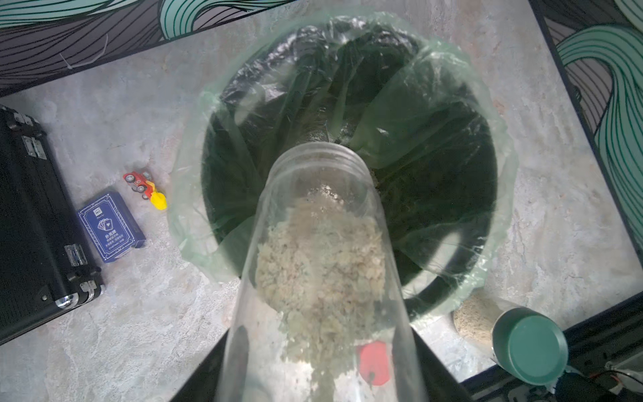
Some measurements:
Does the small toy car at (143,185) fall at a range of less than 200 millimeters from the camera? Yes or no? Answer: No
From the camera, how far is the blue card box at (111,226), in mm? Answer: ~354 millimeters
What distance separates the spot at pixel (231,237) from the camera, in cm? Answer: ~13.9 centimeters
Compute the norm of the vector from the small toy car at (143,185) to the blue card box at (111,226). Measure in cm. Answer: ~7.9 centimeters
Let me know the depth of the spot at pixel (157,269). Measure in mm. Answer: ~374 millimeters
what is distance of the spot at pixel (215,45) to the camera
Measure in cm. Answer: ~40.7 centimeters
